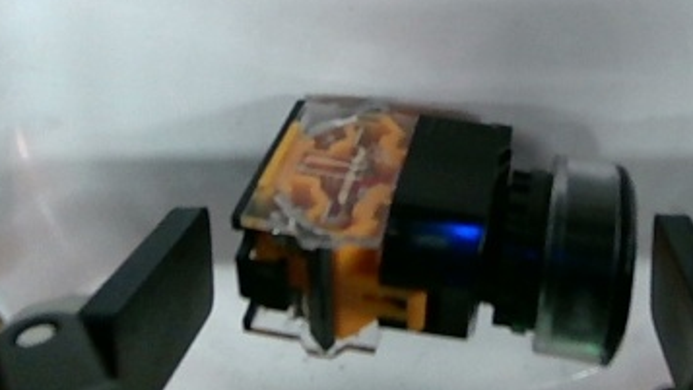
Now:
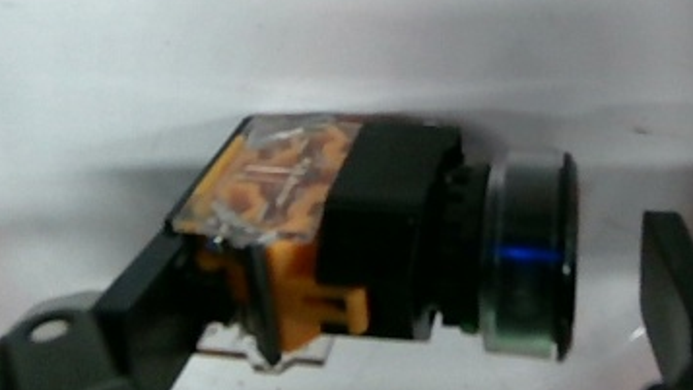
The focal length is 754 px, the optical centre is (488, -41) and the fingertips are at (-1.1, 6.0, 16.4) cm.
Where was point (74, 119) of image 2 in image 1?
[161, 94]
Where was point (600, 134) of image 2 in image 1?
[676, 126]
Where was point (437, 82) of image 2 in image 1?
[521, 71]
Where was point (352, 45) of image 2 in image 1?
[441, 31]
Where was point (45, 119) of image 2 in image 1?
[132, 94]
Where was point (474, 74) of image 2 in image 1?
[557, 64]
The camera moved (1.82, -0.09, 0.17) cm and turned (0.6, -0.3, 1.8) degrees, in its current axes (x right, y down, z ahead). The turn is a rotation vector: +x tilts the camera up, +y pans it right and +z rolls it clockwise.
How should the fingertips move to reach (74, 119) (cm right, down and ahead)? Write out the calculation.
In image 1: (161, 94)
Lens distortion: small
Corrected for the turn = (161, 94) rotated by (-0.6, 0.3, -1.8) degrees = (170, 112)
Disparity in x = 170 - 74 = 96 px
Pixels from centre = 170 - 488 = -318 px
Depth = (focal length * move right - pixels from centre * move ahead) / disparity = (754 * 1.82 - (-318) * 0.17) / 96 = (1372.28 - (-54.06)) / 96 = 1426.34 / 96 = 14.9 cm
Right of the camera = (x - centre x) * depth / focal length = (74 - 488) * 14.9 / 754 = -8.2 cm
Down from the camera = (y - centre y) * depth / focal length = (119 - (-41)) * 14.9 / 754 = 3.2 cm
Offset = (right, down, depth) - fingertips = (-8.2, 3.2, 14.9) - (-1.1, 6.0, 16.4) = (-7.1, -2.8, -1.5) cm
If I closed now, would that point be between the fingertips? no
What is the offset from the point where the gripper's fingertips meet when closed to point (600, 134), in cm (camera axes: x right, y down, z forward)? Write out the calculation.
In image 1: (676, 126)
Lens distortion: small
Corrected for the turn = (676, 126) rotated by (-0.6, 0.3, -1.8) degrees = (686, 128)
Disparity in x = 686 - 600 = 86 px
Pixels from centre = 686 - 488 = 198 px
Depth = (focal length * move right - pixels from centre * move ahead) / disparity = (754 * 1.82 - 198 * 0.17) / 86 = (1372.28 - 33.66) / 86 = 1338.62 / 86 = 15.6 cm
Right of the camera = (x - centre x) * depth / focal length = (600 - 488) * 15.6 / 754 = 2.3 cm
Down from the camera = (y - centre y) * depth / focal length = (134 - (-41)) * 15.6 / 754 = 3.6 cm
Offset = (right, down, depth) - fingertips = (2.3, 3.6, 15.6) - (-1.1, 6.0, 16.4) = (3.4, -2.4, -0.8) cm
If I closed now, would that point be between the fingertips? no
